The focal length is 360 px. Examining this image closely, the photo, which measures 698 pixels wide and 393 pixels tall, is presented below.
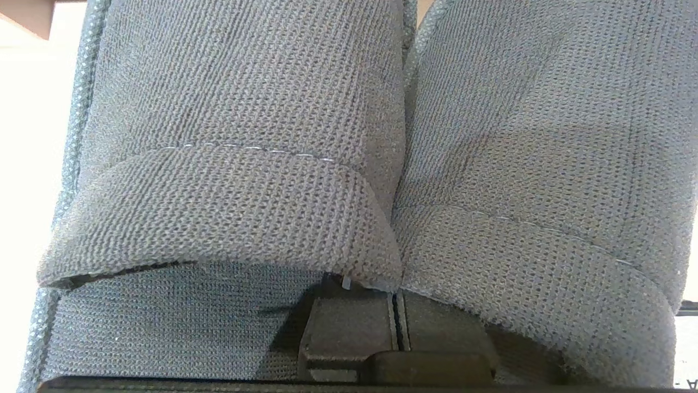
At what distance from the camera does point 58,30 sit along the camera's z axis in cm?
62.4

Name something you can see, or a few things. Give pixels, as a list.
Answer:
- slippers [349, 180]

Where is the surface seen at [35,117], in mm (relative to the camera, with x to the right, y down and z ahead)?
(-612, -164, 678)

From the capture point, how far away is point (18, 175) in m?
0.669

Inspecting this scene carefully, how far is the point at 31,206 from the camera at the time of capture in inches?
26.09

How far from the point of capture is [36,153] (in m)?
0.671

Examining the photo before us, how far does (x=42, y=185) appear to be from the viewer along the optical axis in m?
0.665

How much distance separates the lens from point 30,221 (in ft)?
2.166

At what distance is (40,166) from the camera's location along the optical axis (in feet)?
2.193

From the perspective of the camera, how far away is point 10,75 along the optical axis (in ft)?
2.255
